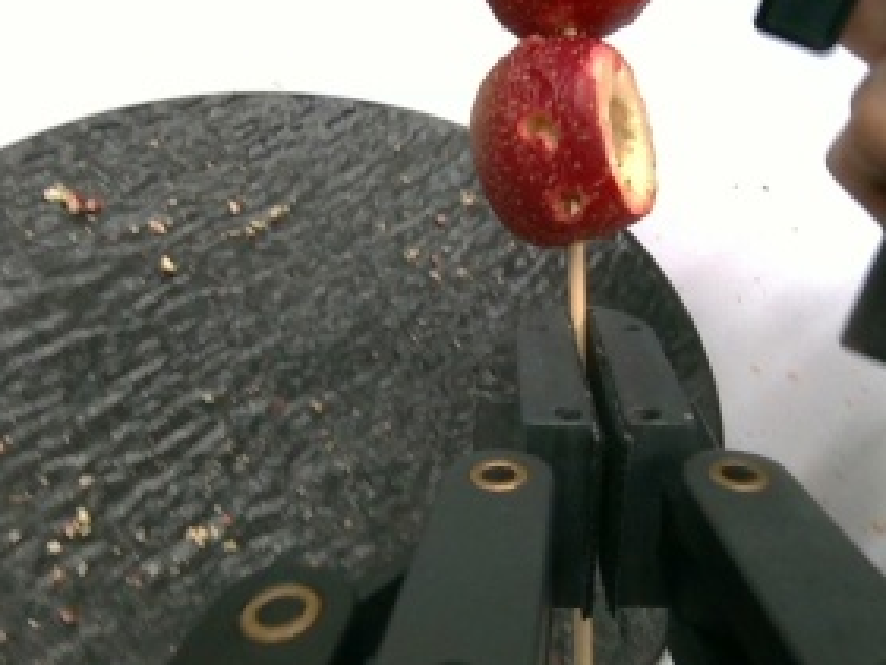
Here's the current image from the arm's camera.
Let me check the distance from the fruit @ 559,130 to the black plate @ 225,401.
Approx. 0.115 m
Could you tell me the width of the fruit @ 559,130?
Approx. 0.024 m
Find the distance between the fruit @ 559,130 and the camera.
Approx. 0.089 m
